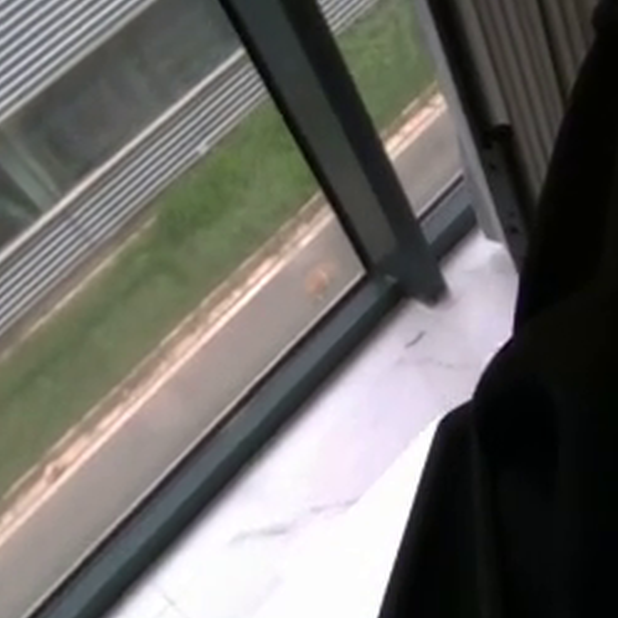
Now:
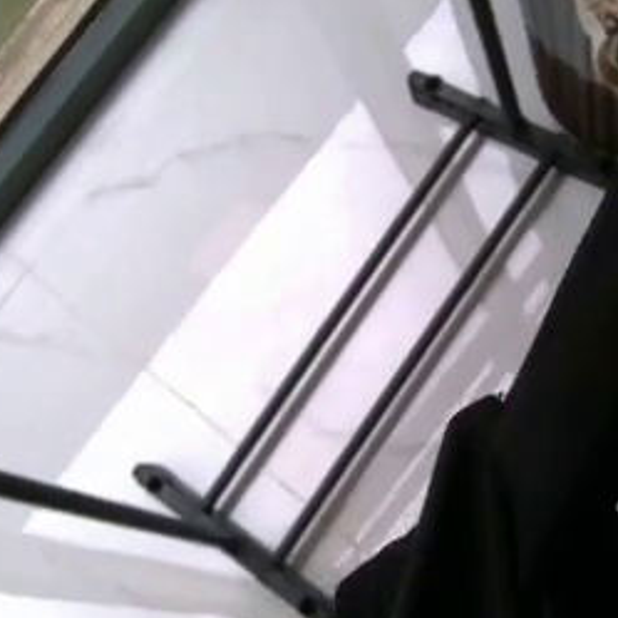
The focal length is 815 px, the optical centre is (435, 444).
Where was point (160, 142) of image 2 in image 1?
[296, 498]
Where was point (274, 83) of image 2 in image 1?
[396, 453]
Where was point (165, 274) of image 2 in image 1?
[291, 614]
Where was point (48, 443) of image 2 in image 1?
out of view
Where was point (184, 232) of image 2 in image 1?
[312, 577]
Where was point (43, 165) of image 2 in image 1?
[195, 512]
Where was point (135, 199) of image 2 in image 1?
[271, 546]
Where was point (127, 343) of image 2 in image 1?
out of view
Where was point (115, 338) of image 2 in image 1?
out of view
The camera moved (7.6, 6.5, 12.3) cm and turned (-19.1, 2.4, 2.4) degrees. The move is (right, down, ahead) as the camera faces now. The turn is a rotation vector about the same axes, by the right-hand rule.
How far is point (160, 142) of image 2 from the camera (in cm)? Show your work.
In image 1: (296, 498)
Lens distortion: small
Corrected for the turn = (296, 498) rotated by (19.1, -2.4, -2.4) degrees = (252, 227)
Disparity in x = 252 - 160 = 92 px
Pixels from centre = 252 - 435 = -183 px
Depth = (focal length * move right - pixels from centre * move ahead) / disparity = (815 * 7.6 - (-183) * 12.3) / 92 = (6194 - (-2250.9)) / 92 = 8444.9 / 92 = 91.8 cm
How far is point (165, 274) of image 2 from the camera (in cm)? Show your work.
In image 1: (291, 614)
Lens distortion: small
Corrected for the turn = (291, 614) rotated by (19.1, -2.4, -2.4) degrees = (259, 346)
Disparity in x = 259 - 165 = 94 px
Pixels from centre = 259 - 435 = -176 px
Depth = (focal length * move right - pixels from centre * move ahead) / disparity = (815 * 7.6 - (-176) * 12.3) / 94 = (6194 - (-2164.8)) / 94 = 8358.8 / 94 = 88.9 cm
